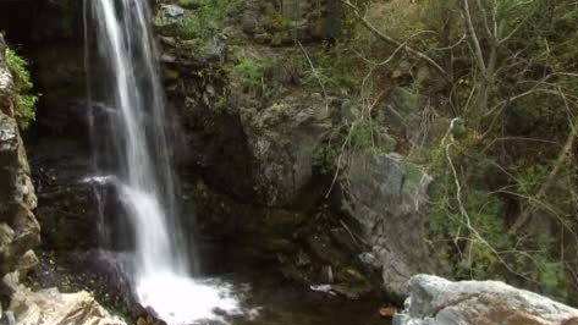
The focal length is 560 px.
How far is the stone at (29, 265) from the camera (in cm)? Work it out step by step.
Opposite edges: (17, 271), (36, 254)
Actual size ≈ 24.3 cm
Size in the image = √((36 - 17)² + (271 - 254)²) = 25 px
Depth = focal length × actual size / size in the image = 560 × 24.3 / 25 = 544.3 cm
